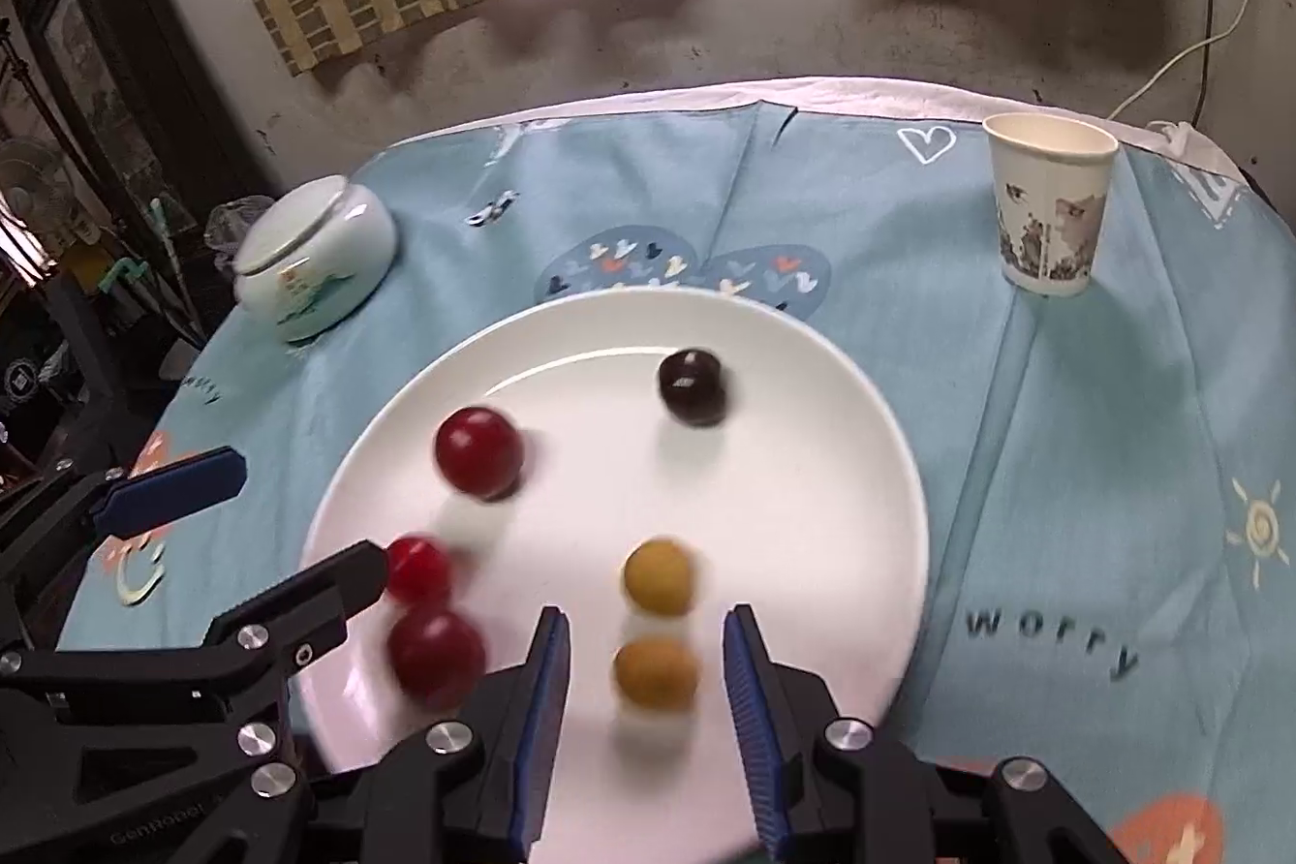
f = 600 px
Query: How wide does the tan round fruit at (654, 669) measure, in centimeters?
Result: 2.7 cm
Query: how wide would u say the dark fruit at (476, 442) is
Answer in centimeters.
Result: 3.9 cm
